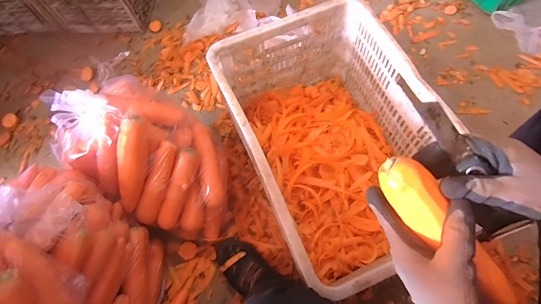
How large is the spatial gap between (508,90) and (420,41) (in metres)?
0.276

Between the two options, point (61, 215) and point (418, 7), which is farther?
point (418, 7)

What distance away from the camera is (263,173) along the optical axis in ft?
1.705

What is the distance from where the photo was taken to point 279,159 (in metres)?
0.737

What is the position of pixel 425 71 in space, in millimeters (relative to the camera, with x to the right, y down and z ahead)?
(454, -237, 896)

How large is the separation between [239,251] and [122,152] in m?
0.321

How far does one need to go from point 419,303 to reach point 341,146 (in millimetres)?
473

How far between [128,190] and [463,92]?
87.9 centimetres

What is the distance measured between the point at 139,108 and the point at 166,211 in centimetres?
21.1

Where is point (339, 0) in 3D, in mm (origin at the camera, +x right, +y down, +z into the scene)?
(150, -328, 666)

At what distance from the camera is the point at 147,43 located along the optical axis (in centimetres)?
98.0

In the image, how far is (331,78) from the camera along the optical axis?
0.887m

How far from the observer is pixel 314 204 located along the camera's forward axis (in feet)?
2.226

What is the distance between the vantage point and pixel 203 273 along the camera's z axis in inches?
28.16

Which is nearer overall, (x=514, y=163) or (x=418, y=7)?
(x=514, y=163)

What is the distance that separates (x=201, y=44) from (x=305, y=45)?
37.7 cm

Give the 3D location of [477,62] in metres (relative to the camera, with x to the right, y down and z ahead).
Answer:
(0.609, -0.264, 0.894)

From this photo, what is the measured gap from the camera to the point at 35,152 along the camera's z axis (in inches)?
34.81

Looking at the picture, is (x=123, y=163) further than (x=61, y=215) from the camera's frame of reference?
Yes

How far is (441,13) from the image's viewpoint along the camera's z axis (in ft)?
3.152

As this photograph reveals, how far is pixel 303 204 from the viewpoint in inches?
27.30

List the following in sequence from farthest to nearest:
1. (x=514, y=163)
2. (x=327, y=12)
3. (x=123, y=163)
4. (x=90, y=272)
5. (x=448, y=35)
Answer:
(x=448, y=35), (x=327, y=12), (x=123, y=163), (x=90, y=272), (x=514, y=163)

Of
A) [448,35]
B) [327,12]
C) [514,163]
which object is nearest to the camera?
[514,163]
